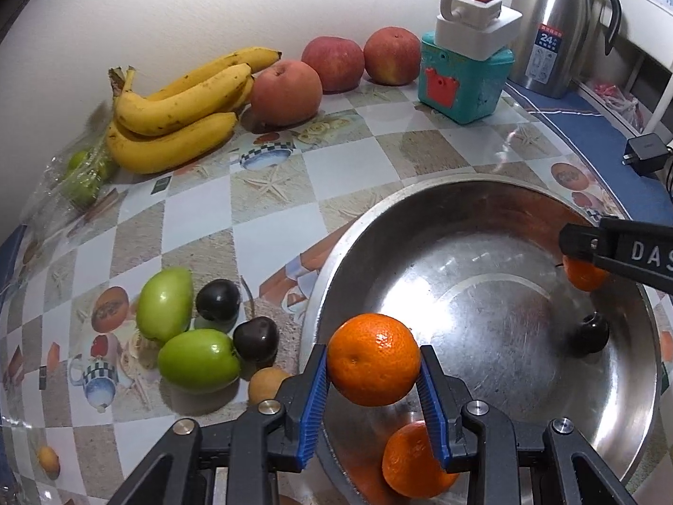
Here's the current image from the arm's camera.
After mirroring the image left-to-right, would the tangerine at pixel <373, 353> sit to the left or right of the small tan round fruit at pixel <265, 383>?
left
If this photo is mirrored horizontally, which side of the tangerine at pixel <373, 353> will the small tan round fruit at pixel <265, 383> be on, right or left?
right
